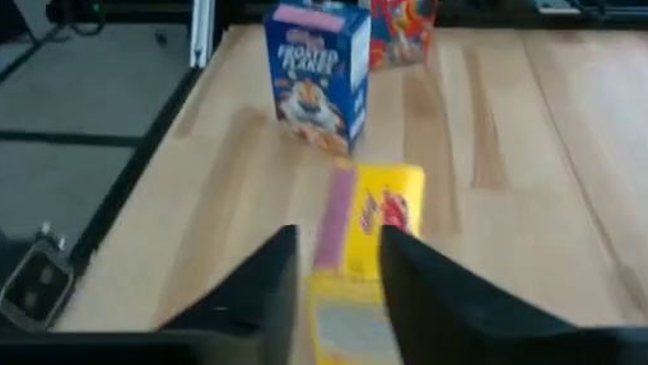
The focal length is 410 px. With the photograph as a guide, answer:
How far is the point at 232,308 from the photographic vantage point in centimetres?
6.3

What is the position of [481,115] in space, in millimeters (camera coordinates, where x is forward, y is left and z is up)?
(408, -154, 66)

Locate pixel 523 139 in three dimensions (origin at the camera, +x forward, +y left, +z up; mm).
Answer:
(381, -182, 39)

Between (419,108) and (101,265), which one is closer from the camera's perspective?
(101,265)

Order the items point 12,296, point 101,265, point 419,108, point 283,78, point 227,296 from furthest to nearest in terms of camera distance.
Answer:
point 419,108, point 283,78, point 101,265, point 12,296, point 227,296

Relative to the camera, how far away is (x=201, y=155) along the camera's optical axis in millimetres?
380

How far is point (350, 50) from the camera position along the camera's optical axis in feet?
0.973

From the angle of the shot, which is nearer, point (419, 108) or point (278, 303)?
point (278, 303)

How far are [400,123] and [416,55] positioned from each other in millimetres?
113

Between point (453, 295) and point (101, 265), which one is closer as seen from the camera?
point (453, 295)

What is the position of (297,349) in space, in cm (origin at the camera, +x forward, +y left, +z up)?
(25.4, 1.7, -10.2)

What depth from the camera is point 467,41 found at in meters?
0.508

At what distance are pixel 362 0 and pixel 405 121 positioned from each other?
0.136 metres

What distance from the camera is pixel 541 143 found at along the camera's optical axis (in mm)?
378

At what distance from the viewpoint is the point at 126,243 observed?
1.024 feet

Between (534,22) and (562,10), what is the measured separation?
0.112 feet

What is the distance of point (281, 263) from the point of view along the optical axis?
80 millimetres

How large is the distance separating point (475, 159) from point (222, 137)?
23.4 cm

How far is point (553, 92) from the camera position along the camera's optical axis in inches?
16.95

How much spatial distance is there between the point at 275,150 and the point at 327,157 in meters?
0.049

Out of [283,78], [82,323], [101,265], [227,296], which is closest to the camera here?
[227,296]

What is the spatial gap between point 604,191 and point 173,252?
1.117 feet

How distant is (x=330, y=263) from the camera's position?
157 millimetres
